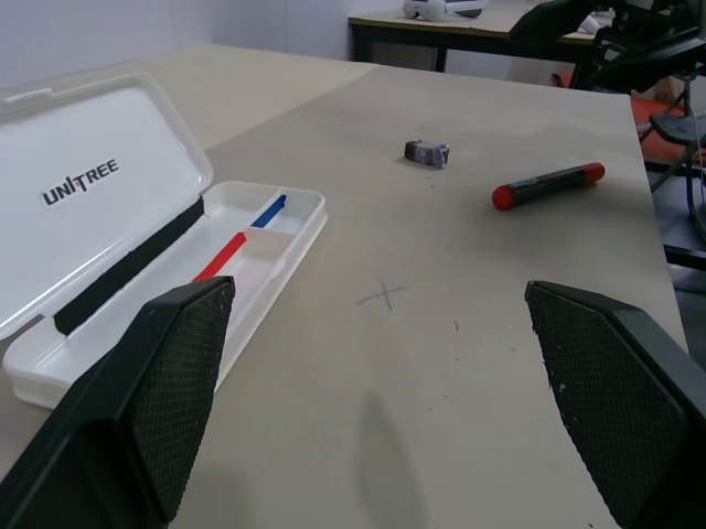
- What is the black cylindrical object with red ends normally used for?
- It looks like a marker pen, which is used for writing or drawing.
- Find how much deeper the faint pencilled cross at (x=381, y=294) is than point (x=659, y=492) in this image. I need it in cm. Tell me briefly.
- The faint pencilled cross at (x=381, y=294) sits 18.0 centimeters further back.
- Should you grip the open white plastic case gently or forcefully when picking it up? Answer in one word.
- Gently
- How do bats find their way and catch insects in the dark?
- Many bats use echolocation, making high-pitched calls and listening for the echoes.
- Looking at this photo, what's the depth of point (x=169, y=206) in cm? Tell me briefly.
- Roughly 27.4 centimeters from the viewpoint.
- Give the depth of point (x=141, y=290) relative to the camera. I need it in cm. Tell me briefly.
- Around 23.6 centimeters.
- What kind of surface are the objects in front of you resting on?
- They are resting on a flat, light beige tabletop.
